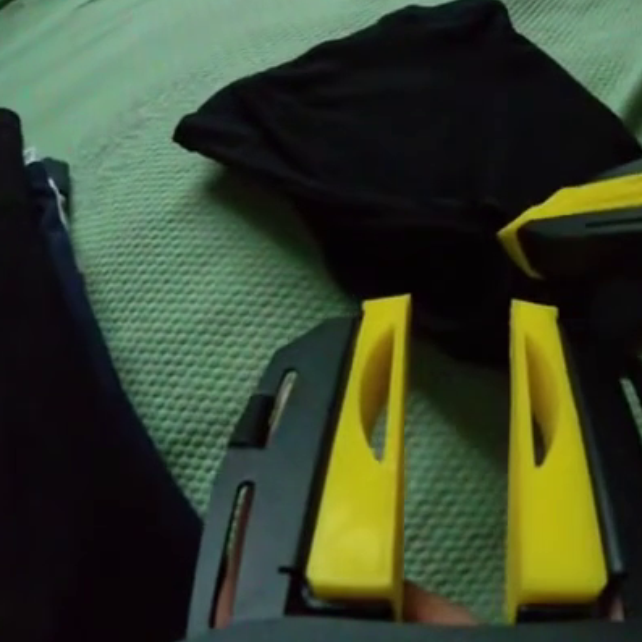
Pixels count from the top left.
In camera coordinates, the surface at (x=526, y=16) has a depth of 434 millimeters.
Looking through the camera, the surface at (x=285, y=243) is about 348 millimeters away.
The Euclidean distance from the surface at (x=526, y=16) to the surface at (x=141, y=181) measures 461 millimeters.
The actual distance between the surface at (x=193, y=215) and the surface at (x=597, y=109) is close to 361 millimeters.
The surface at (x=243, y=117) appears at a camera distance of 385 millimeters.
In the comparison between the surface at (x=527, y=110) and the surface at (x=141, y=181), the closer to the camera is the surface at (x=527, y=110).
